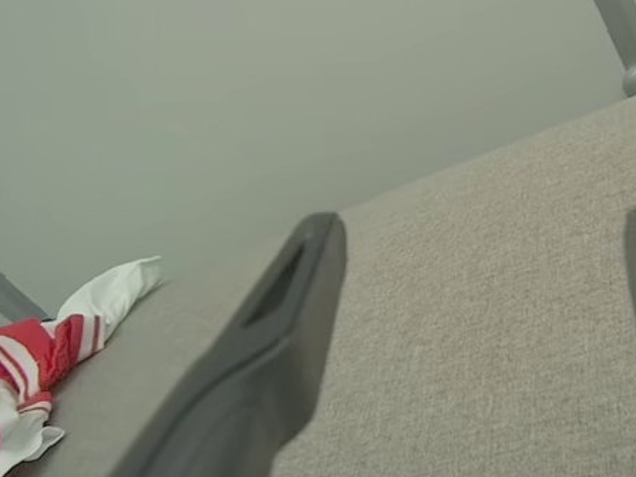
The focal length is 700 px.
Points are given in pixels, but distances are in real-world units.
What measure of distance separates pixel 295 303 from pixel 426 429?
0.714 ft

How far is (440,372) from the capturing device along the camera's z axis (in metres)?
0.31

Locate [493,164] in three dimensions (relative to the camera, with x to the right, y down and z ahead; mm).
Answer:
(115, -48, 451)

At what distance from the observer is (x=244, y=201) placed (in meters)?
0.96

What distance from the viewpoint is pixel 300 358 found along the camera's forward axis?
0.291ft

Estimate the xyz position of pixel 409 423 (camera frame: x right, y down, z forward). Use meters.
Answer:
(0.039, 0.078, 0.301)

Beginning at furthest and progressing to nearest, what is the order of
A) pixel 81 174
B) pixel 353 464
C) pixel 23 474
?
pixel 81 174
pixel 23 474
pixel 353 464

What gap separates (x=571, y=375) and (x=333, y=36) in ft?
1.92

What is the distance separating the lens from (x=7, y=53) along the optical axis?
35.78 inches

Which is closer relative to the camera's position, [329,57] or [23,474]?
[23,474]

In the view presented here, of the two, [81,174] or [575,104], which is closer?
[575,104]

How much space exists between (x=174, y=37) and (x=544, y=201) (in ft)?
1.92

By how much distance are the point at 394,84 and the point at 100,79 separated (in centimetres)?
36.2

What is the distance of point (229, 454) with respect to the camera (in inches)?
3.00

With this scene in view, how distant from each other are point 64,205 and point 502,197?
791 millimetres

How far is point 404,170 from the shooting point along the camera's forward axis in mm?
855

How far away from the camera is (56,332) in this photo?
23.25 inches

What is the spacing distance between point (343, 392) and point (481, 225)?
11.8cm

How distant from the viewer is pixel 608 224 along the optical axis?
31.6 cm

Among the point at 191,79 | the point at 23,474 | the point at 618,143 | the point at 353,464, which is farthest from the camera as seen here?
the point at 191,79

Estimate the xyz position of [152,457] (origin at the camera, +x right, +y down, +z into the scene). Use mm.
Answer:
(-16, 21, 75)

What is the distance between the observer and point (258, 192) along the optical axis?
94.3 centimetres

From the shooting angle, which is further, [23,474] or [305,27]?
[305,27]
